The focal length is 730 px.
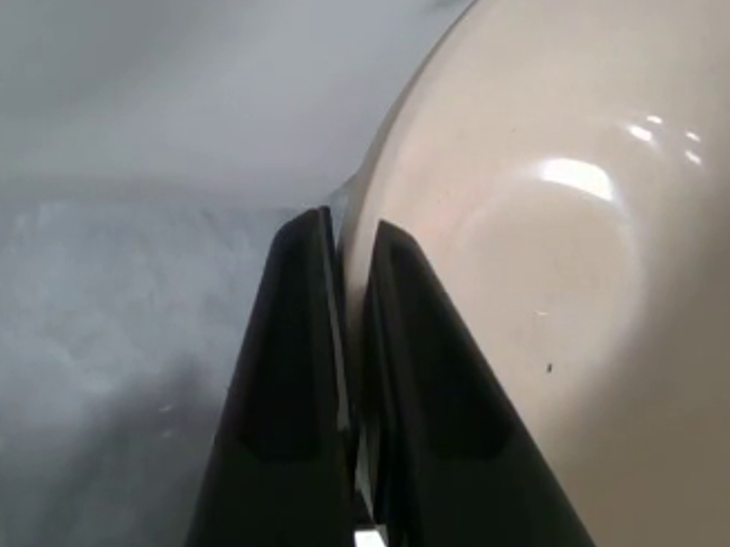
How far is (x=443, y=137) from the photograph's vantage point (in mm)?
149

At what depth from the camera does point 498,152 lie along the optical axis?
0.535ft

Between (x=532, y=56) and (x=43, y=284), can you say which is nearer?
(x=532, y=56)

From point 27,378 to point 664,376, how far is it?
688 millimetres

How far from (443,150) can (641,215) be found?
0.199 feet

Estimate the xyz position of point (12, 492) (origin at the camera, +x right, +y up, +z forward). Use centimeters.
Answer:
(-36.1, -22.4, 70.4)

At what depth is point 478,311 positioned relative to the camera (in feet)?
0.556

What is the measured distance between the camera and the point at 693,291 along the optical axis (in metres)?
0.185

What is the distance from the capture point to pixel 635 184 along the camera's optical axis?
0.180 m

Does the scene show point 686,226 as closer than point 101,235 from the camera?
Yes

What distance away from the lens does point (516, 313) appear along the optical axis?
0.173m

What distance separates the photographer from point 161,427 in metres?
0.770

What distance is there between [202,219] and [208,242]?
26mm

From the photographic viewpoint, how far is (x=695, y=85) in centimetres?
17.1

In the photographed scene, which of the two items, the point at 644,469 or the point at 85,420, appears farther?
the point at 85,420

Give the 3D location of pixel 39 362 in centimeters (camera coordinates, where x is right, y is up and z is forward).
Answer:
(-34.1, -9.3, 72.5)

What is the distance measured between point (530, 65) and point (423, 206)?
37 millimetres

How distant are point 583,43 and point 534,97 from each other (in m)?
0.014

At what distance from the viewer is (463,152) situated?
15.6 cm

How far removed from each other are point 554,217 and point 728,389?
0.059 m

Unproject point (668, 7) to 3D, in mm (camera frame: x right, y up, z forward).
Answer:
(62, 55, 156)
